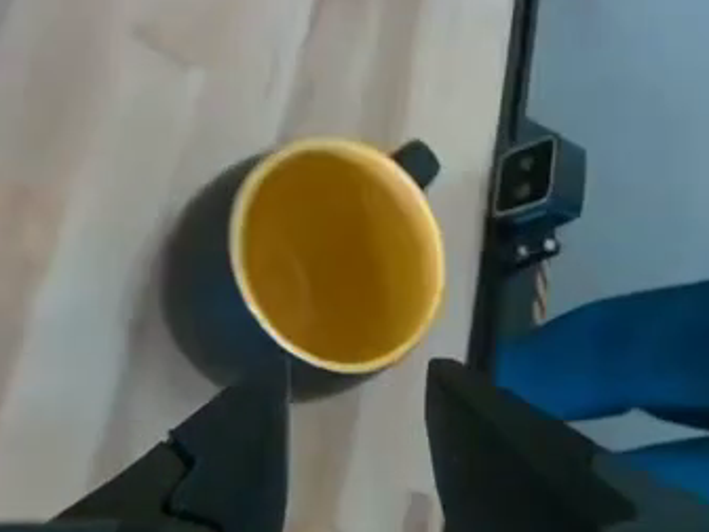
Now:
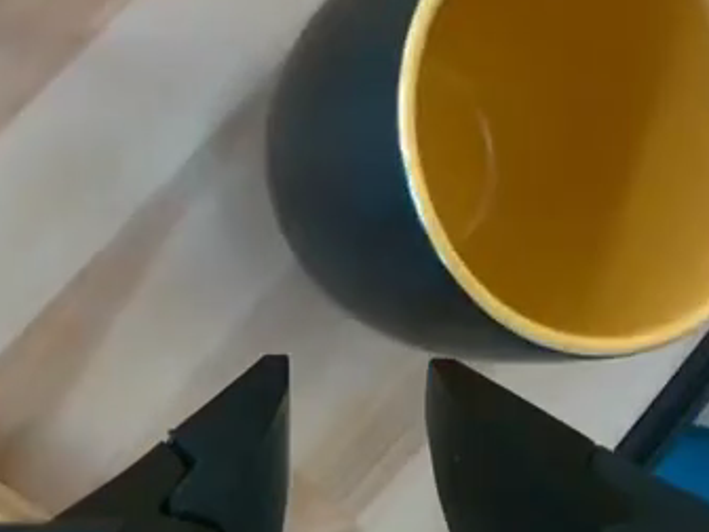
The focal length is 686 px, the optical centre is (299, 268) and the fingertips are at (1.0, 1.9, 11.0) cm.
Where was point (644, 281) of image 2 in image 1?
[398, 315]
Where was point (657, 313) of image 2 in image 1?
[409, 328]
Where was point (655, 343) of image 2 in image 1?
[414, 343]
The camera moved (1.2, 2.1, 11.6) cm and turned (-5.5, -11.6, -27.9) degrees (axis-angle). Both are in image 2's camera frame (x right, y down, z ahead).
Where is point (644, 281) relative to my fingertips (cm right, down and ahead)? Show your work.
In image 1: (398, 315)
Lens distortion: small
With the camera's turn undone = (398, 315) rotated by (5.5, 11.6, 27.9) degrees = (520, 329)
Disparity in x = 520 - 644 = -124 px
Pixels from centre = 520 - 299 = 221 px
Depth = (focal length * move right - pixels from centre * move ahead) / disparity = (686 * 1.2 - 221 * 11.6) / (-124) = (823.2 - 2563.6) / (-124) = -1740.4 / (-124) = 14.0 cm
Right of the camera = (x - centre x) * depth / focal length = (644 - 299) * 14.0 / 686 = 7.0 cm
Down from the camera = (y - centre y) * depth / focal length = (281 - 268) * 14.0 / 686 = 0.3 cm
From the fingertips = (right, down, depth) - fingertips = (7.0, 0.3, 14.0) - (1.0, 1.9, 11.0) = (6.0, -1.6, 3.0) cm
If I closed now, would that point be between the fingertips? no
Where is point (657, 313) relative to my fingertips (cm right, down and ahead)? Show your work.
In image 1: (409, 328)
Lens distortion: small
With the camera's turn undone = (409, 328) rotated by (5.5, 11.6, 27.9) degrees = (524, 346)
Disparity in x = 524 - 657 = -133 px
Pixels from centre = 524 - 299 = 225 px
Depth = (focal length * move right - pixels from centre * move ahead) / disparity = (686 * 1.2 - 225 * 11.6) / (-133) = (823.2 - 2610) / (-133) = -1786.8 / (-133) = 13.4 cm
Right of the camera = (x - centre x) * depth / focal length = (657 - 299) * 13.4 / 686 = 7.0 cm
Down from the camera = (y - centre y) * depth / focal length = (313 - 268) * 13.4 / 686 = 0.9 cm
From the fingertips = (right, down, depth) - fingertips = (7.0, 0.9, 13.4) - (1.0, 1.9, 11.0) = (6.0, -1.0, 2.4) cm
If I closed now, would that point be between the fingertips? no
